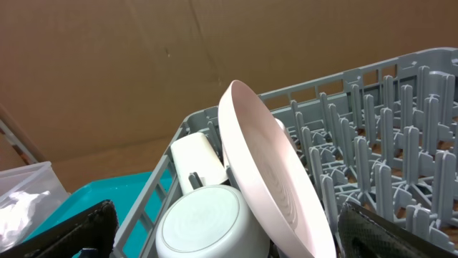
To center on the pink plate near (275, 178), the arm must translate right.
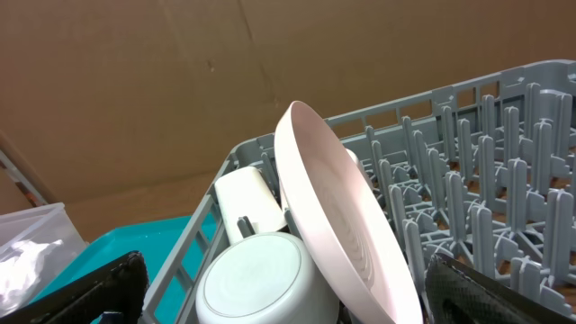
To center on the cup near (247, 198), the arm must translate left.
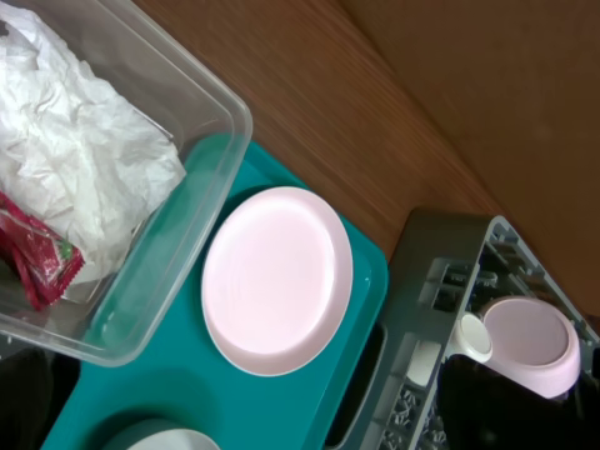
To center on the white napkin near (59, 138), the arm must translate left.
